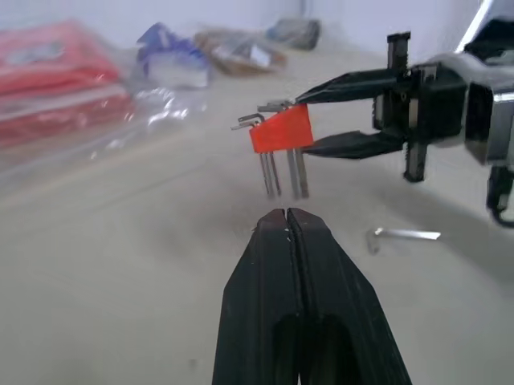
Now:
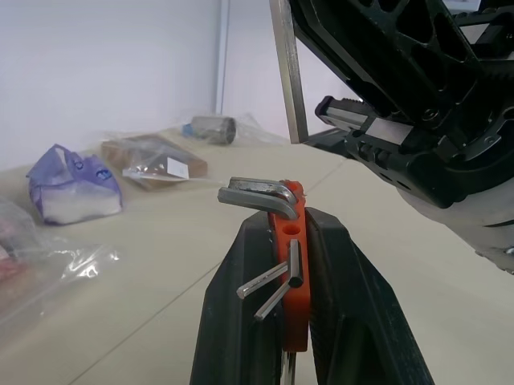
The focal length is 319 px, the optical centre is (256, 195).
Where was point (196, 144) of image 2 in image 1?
[279, 46]
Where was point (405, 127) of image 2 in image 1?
moved
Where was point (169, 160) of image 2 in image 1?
[254, 47]
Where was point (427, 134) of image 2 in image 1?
moved
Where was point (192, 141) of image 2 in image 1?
[275, 43]
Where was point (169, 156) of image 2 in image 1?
[253, 45]
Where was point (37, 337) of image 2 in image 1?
[144, 149]
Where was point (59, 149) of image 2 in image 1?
[161, 31]
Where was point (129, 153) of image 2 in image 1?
[219, 38]
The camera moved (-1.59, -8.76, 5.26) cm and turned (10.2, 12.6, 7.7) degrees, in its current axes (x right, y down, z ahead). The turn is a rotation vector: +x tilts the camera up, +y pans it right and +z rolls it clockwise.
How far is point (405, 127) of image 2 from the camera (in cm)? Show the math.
Match in image 1: it moved, so can't triangulate
Estimated depth ≈ 9.7 cm
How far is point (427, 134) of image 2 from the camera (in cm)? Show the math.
Match in image 1: it moved, so can't triangulate
Estimated depth ≈ 9.3 cm
